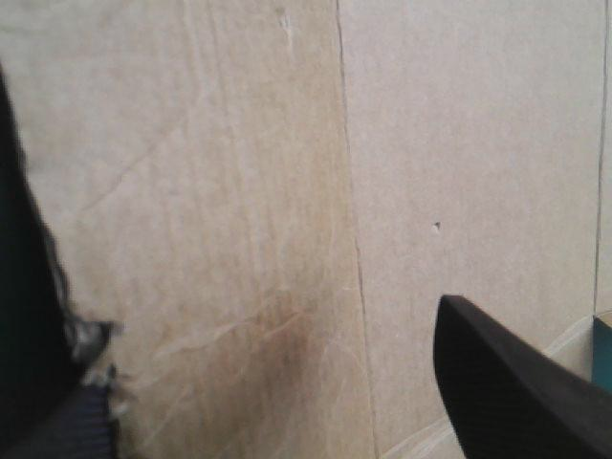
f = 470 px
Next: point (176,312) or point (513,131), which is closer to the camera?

point (176,312)

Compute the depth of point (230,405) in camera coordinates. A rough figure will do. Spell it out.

one hundred twenty-four millimetres

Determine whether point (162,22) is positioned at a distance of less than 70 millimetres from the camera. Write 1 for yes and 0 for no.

0

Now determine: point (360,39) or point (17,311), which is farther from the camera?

point (360,39)

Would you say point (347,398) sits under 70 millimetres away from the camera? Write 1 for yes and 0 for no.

0

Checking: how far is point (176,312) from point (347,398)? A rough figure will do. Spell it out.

seventy-five millimetres

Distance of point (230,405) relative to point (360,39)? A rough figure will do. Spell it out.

one hundred six millimetres

